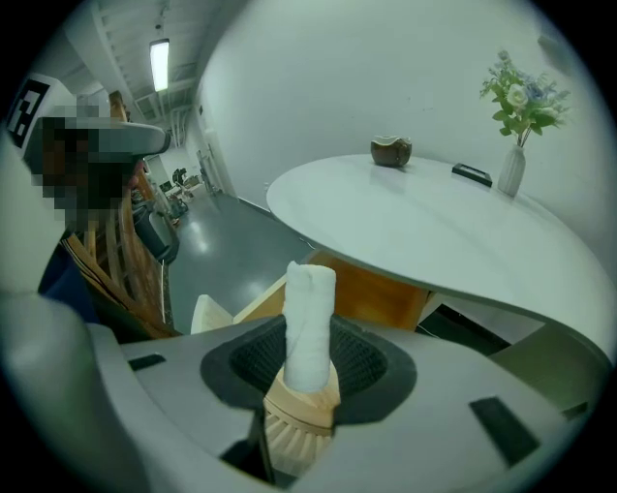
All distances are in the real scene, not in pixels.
Question: Tell me the distance between pixel (389, 242) and pixel (341, 163).
Answer: 0.345 m

Question: Find out if pixel (389, 242) is farther than 0.08 m from the camera
Return a boolean.
Answer: True

Question: Which is farther from the spot the photo was taken from, pixel (305, 112) or pixel (201, 127)?
Answer: Pixel (201, 127)

